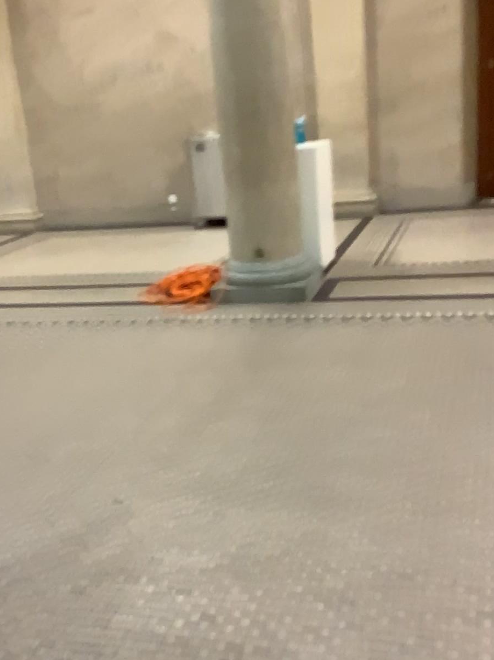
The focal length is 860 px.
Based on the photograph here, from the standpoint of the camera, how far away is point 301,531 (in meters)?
3.00

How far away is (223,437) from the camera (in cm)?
387

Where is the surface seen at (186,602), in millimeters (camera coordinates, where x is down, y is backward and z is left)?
(840, -2624, 185)

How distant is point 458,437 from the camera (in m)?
3.65

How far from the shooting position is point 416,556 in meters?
2.78

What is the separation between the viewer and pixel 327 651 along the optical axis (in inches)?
92.6

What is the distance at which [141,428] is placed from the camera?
4.03 m

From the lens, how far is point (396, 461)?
347cm

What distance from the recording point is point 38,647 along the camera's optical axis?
8.03 ft

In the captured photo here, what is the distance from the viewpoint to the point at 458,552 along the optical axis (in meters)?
2.79
